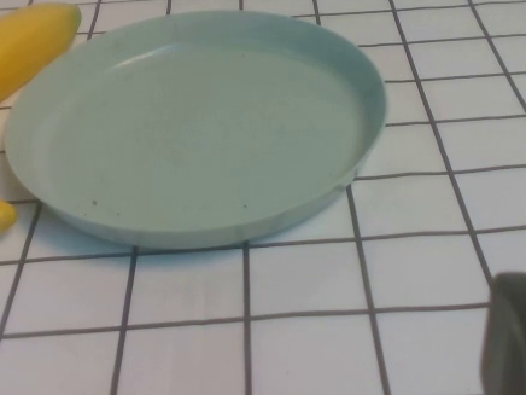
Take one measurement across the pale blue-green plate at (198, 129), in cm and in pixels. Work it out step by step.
Physical size ≈ 18.0 cm
Edges: (7, 130), (380, 130)
Size in the image = 380 − 7 = 373 px
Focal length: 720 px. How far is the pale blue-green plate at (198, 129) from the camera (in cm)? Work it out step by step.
Distance = focal length × physical size / size in the image = 720 × 18.0 / 373 = 34.7 cm
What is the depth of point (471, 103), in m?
0.39
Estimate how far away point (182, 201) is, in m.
0.33
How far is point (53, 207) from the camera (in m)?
0.31
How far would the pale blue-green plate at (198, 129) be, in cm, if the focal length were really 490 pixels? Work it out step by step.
Distance = focal length × physical size / size in the image = 490 × 18.0 / 373 = 23.6 cm
